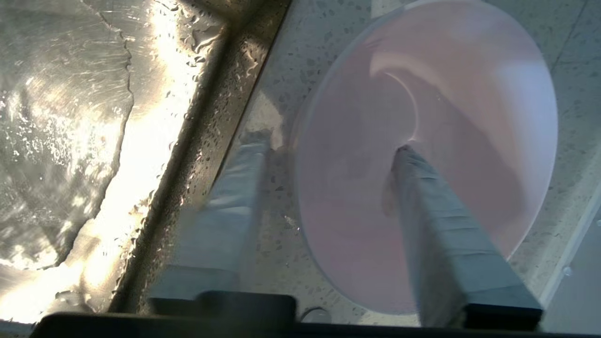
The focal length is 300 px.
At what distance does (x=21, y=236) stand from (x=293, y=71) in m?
0.346

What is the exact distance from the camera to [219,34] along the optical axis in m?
0.324

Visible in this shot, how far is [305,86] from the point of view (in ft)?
0.456

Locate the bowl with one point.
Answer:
(451, 118)

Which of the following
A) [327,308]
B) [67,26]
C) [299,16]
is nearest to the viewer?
[299,16]

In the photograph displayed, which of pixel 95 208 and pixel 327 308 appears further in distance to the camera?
pixel 95 208

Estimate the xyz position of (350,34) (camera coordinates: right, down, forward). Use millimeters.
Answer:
(23, -62, 140)

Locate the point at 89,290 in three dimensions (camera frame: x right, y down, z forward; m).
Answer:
(-0.232, 0.133, 0.330)

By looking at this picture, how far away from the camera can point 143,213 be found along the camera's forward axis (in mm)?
334

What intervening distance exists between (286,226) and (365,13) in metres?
0.108

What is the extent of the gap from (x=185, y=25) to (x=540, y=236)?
13.86 inches

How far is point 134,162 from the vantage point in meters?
0.325

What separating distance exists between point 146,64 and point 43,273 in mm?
244

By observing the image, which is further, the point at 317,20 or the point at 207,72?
the point at 207,72

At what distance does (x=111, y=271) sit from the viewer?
1.092 feet

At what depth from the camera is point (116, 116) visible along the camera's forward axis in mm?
313

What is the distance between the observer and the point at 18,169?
11.66 inches

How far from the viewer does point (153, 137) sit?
325 millimetres
